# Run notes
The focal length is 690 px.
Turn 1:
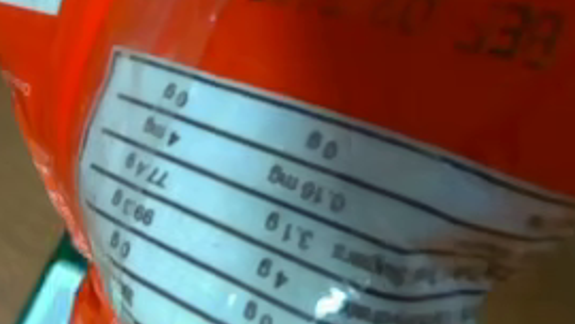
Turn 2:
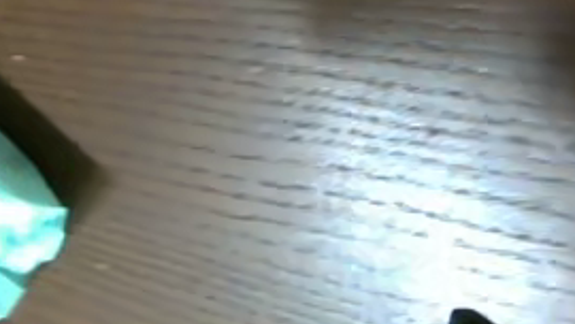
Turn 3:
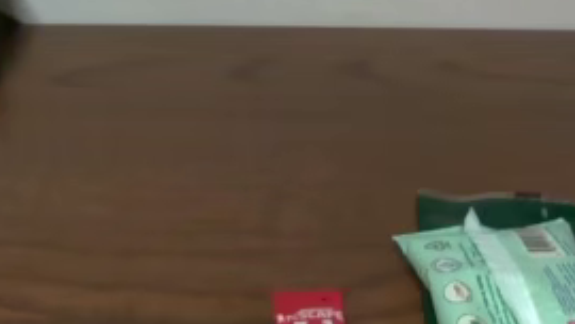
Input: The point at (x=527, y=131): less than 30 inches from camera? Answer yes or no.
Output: Yes
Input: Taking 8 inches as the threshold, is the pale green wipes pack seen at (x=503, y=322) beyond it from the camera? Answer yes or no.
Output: Yes
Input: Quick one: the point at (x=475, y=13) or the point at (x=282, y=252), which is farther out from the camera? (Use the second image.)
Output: The farther one is the point at (x=282, y=252).
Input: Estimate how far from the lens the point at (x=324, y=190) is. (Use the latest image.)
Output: Maybe 16.2 inches.
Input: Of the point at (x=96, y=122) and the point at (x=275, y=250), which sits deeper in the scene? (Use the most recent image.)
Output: The point at (x=96, y=122) is further.
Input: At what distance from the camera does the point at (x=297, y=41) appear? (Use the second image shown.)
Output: 5.2 inches from the camera.
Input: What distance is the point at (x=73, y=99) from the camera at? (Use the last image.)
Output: Roughly 19.0 inches.
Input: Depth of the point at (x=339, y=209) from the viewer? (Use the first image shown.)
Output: I'd say 2.6 inches.
